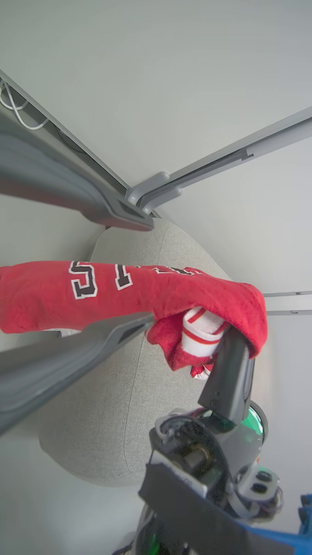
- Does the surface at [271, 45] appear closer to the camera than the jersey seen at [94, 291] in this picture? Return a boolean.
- false
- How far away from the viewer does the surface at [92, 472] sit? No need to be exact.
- 33 centimeters
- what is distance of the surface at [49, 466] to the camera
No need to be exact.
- 52 centimeters
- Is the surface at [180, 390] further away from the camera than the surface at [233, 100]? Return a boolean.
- false
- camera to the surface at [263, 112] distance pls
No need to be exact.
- 50 centimeters
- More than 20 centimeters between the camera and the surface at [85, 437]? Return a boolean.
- true
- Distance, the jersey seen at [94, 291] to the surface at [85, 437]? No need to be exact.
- 32 centimeters
